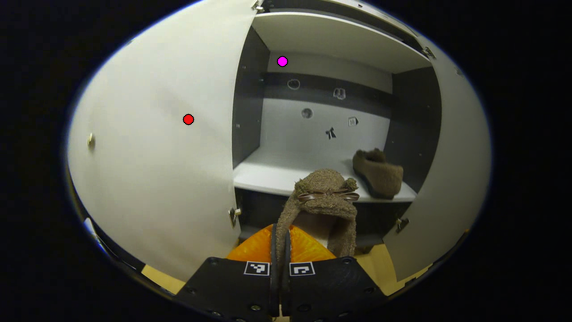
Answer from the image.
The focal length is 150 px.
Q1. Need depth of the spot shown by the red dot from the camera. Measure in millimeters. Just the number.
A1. 145

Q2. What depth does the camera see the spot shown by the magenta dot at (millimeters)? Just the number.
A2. 410

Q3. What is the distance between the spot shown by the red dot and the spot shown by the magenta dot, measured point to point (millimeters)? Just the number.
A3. 470

